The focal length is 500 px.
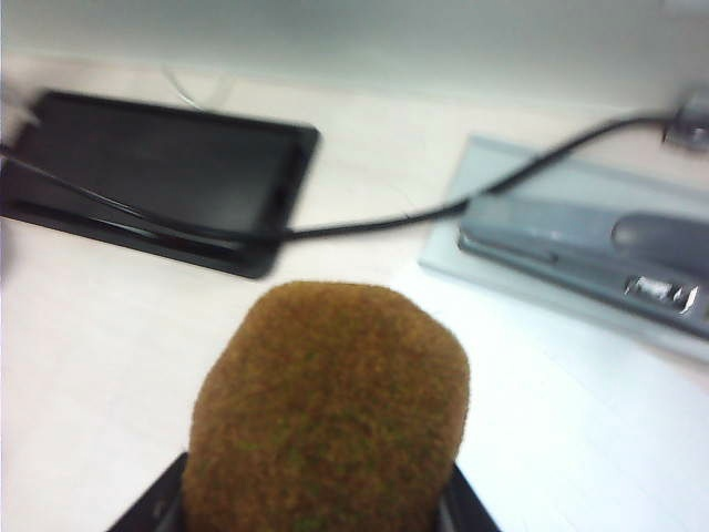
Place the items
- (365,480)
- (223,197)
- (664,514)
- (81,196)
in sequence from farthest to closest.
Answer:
(81,196) > (223,197) > (664,514) > (365,480)

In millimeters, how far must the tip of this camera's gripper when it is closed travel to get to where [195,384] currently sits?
229

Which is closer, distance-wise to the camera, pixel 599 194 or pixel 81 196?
pixel 599 194

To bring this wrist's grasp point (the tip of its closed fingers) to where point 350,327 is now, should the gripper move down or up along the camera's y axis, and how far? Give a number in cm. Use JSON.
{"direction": "up", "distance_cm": 2.6}

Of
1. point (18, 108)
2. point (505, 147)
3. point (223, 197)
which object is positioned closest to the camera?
point (505, 147)

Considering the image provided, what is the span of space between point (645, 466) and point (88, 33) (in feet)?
1.582

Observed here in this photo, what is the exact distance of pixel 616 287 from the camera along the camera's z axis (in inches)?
9.89

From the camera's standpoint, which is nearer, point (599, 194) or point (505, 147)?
point (599, 194)

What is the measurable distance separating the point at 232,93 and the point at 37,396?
247 mm

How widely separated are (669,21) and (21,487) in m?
0.432

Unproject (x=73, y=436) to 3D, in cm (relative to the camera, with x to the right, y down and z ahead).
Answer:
(-17.6, 10.5, 31.0)

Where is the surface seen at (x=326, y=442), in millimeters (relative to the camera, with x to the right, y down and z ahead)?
(-6, 29, 81)

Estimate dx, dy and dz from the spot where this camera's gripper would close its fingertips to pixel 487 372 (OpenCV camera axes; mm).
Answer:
(76, 20, 170)

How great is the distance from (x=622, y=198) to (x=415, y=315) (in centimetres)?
22.9

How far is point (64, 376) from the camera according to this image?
327mm

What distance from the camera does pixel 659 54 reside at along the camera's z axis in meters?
0.247

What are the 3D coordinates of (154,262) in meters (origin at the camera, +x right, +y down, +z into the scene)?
(-0.139, -0.002, 0.341)

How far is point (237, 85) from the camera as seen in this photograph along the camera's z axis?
382 mm

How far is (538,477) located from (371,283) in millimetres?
133

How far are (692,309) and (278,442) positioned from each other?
0.235 m

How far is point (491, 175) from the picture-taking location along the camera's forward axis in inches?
11.85

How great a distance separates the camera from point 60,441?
1.021 ft

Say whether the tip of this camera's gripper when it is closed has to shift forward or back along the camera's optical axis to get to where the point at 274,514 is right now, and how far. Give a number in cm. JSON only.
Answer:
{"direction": "back", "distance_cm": 1.9}

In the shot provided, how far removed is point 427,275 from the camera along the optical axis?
0.293m

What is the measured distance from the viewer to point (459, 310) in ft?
0.921

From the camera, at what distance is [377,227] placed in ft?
1.007

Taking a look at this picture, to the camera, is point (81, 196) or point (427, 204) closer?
point (427, 204)
